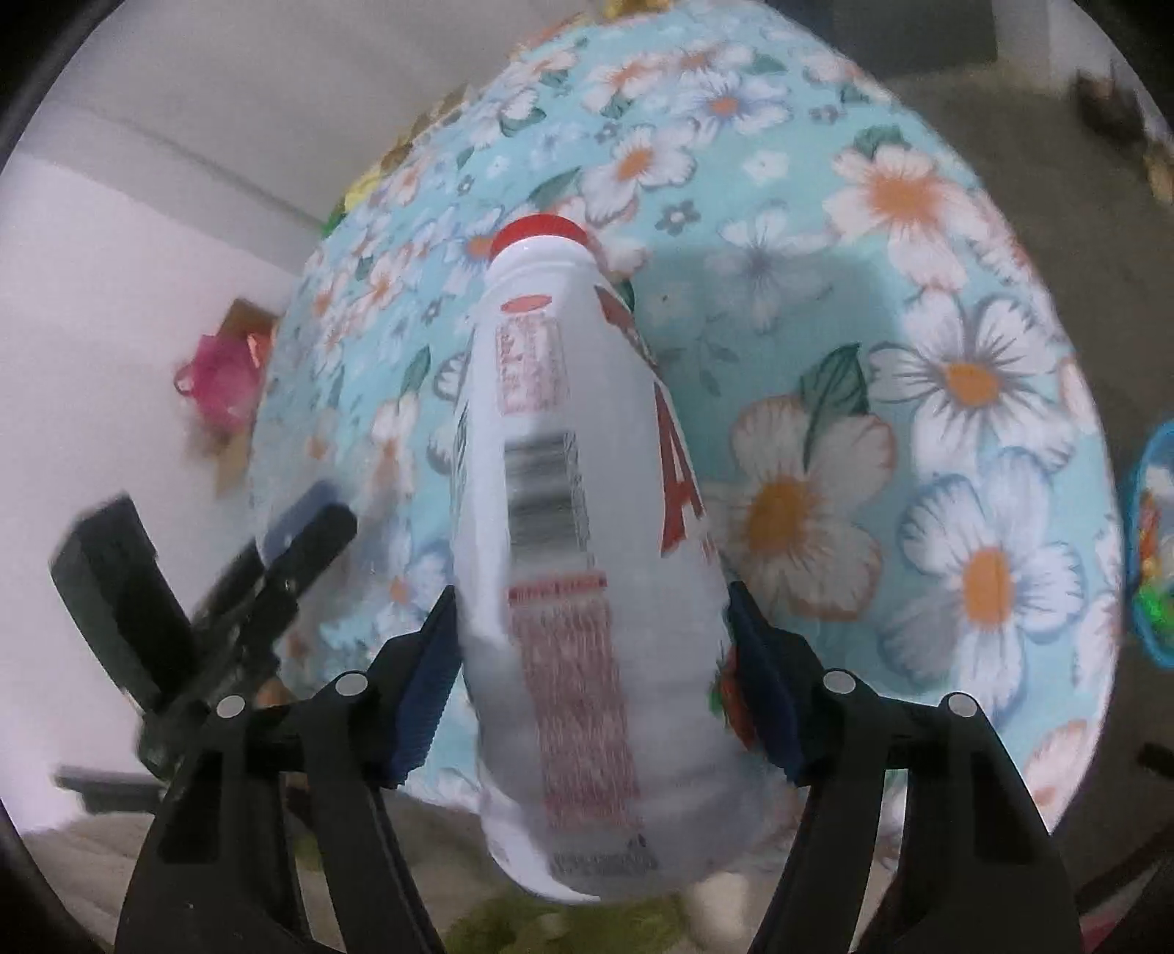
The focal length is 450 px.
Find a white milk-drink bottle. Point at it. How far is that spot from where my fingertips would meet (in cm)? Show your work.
Where the fingertips would meet: pixel (602, 607), depth ≈ 12.9 cm
White milk-drink bottle: pixel (617, 787), depth ≈ 7.1 cm
Forward = object depth - fingertip depth = 7.1 - 12.9 = -5.8 cm
Right of the fingertips ≈ 0.2 cm
Down from the fingertips ≈ 2.1 cm
Straight-line distance = √(forward² + right² + down²) = √((-5.8)² + 0.2² + 2.1²) = 6.2 cm
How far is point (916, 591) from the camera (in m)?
0.083
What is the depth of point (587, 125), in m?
0.174
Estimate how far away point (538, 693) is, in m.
0.080
